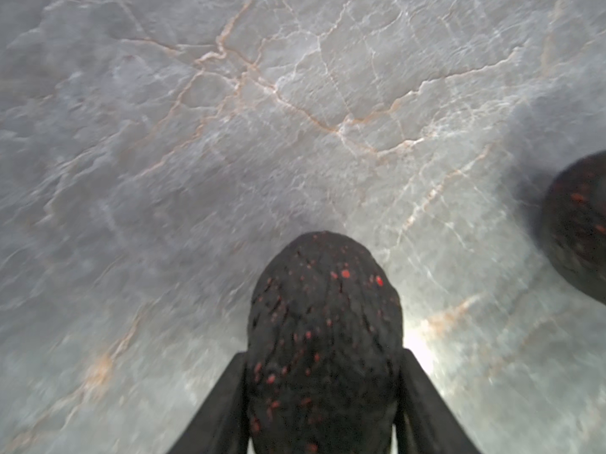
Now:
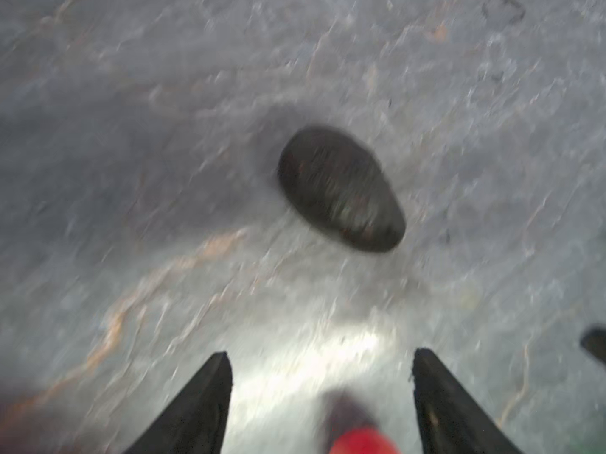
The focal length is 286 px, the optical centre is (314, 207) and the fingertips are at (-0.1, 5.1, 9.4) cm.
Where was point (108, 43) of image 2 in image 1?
[281, 69]
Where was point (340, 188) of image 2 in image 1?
out of view
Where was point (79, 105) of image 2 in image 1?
[258, 161]
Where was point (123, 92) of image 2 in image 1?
[307, 133]
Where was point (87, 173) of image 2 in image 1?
[277, 246]
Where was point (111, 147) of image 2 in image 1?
[301, 209]
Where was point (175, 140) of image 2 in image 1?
[375, 186]
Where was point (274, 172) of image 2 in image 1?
[508, 212]
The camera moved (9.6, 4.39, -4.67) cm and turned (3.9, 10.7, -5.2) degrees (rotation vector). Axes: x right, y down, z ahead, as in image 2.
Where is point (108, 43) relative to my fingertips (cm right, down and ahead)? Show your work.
Match in image 1: (281, 69)
Lens distortion: small
Without the rotation = (281, 69) rotated by (-3.9, -10.7, 5.2) degrees = (239, 83)
Shift in x = 239 - 108 = 131 px
Pixels from centre = 239 - 314 = -75 px
Depth = (focal length · move right - pixels from centre · move ahead) / shift = (286 · 9.6 - (-75) · (-4.67)) / 131 = (2745.6 - 350.25) / 131 = 2395.35 / 131 = 18.3 cm
Right of the camera ≈ -13.2 cm
Down from the camera ≈ -9.8 cm
From the fingertips = (right, down, depth) - fingertips = (-13.2, -9.8, 18.3) - (-0.1, 5.1, 9.4) = (-13.1, -14.9, 8.9) cm
If I closed now, would that point be between the fingertips? no
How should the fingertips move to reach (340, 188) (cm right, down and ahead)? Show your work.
Match in image 1: out of view, so can't triangulate
Depth ≈ 16.0 cm
Right of the camera = (x - centre x) · depth / focal length = (340 - 314) · 16.0 / 286 = 1.5 cm
Down from the camera = (y - centre y) · depth / focal length = (188 - 207) · 16.0 / 286 = -1.1 cm
From the fingertips = (right, down, depth) - fingertips = (1.5, -1.1, 16.0) - (-0.1, 5.1, 9.4) = (1.6, -6.2, 6.6) cm
If I closed now, would that point be between the fingertips? no
